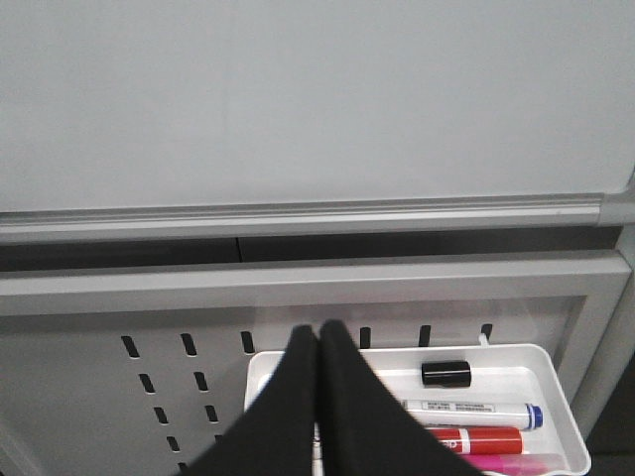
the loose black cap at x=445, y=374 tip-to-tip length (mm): 32
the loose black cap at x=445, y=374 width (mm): 19
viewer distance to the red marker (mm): 284
